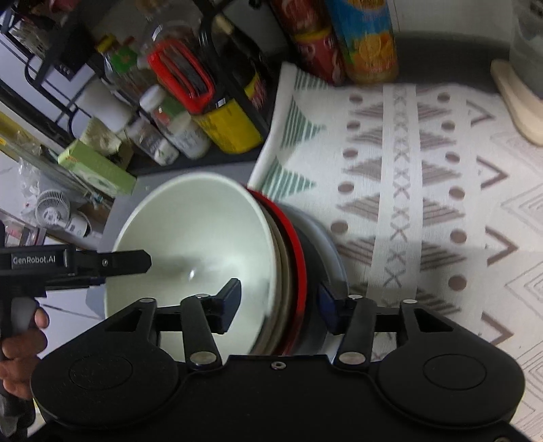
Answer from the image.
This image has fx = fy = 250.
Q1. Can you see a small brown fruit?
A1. No.

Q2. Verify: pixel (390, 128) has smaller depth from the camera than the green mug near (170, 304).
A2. Not found.

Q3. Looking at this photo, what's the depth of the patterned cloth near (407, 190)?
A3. 233 millimeters.

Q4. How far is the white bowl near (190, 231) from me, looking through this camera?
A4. 187 millimeters.

